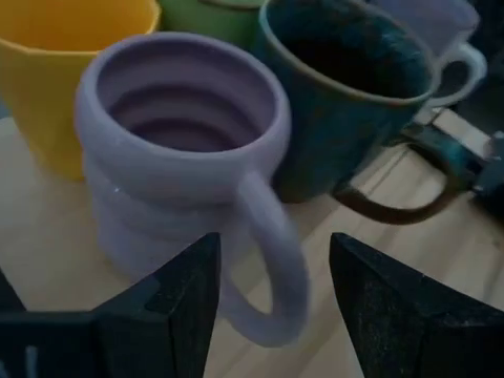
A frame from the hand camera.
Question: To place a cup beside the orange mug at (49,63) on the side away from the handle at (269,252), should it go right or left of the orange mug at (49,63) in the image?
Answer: left

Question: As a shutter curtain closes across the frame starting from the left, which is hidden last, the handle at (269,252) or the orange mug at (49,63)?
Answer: the handle

